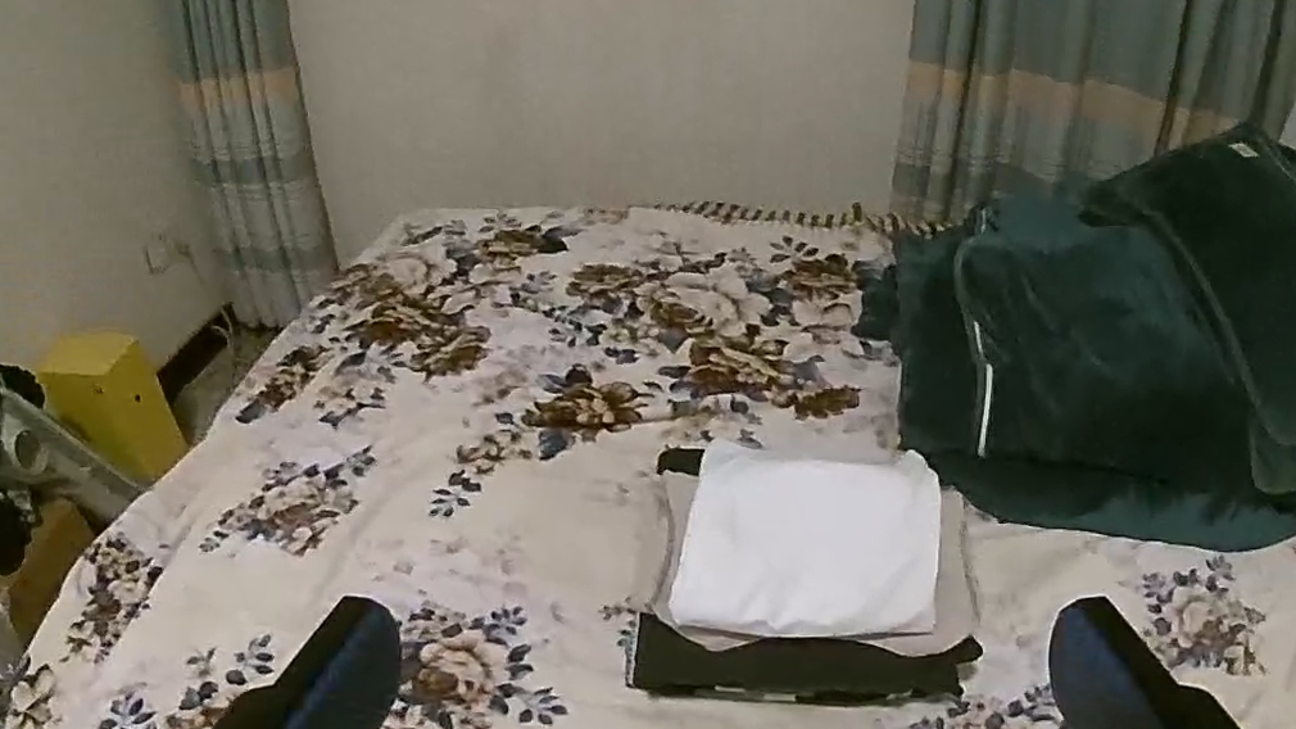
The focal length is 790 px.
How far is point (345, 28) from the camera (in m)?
1.670
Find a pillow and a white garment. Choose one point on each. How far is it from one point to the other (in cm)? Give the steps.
Pillow: at (1167, 362), depth ≈ 87.6 cm
White garment: at (810, 542), depth ≈ 66.2 cm
Difference across the image ≈ 51.9 cm
Depth difference = 87.6 − 66.2 = 21.4 cm
Total distance = √(difference across the image² + depth difference²) = √(51.9² + 21.4²) = 56.1 cm
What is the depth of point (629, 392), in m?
1.103
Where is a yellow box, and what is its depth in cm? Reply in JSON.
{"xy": [114, 401], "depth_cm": 138.7}
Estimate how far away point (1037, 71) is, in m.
1.438
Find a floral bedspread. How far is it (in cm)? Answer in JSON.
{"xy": [512, 401], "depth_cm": 108.9}
